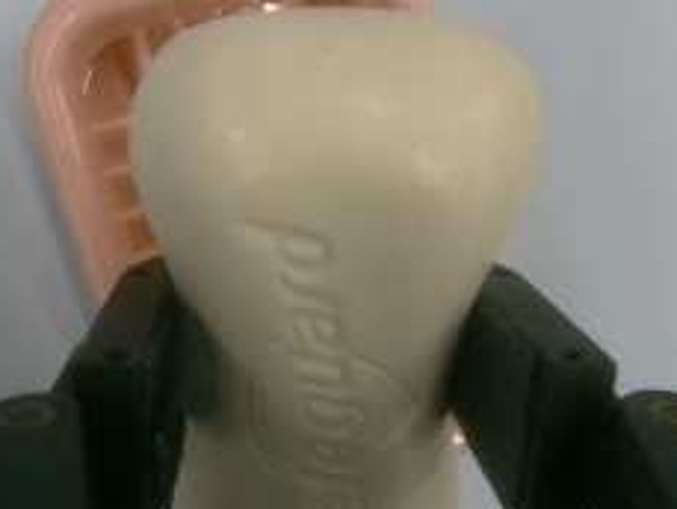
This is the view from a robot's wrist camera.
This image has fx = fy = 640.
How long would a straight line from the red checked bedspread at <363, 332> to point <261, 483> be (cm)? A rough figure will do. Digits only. not in view
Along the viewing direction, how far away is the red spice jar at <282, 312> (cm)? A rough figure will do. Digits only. not in the image
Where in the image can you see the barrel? barrel not found
32 centimeters: is the pink slatted soap dish at <110, 69> farther than that from the camera? no
